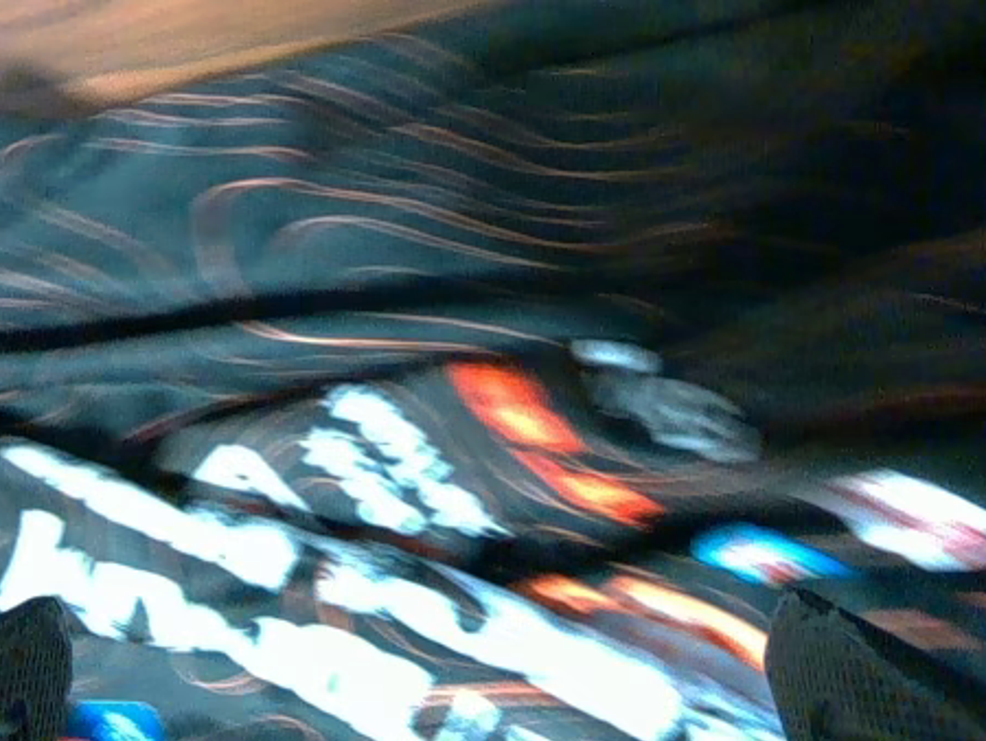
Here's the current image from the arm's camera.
To be aimed dead at the fabric at <542, 321>, I should move in my camera view up.
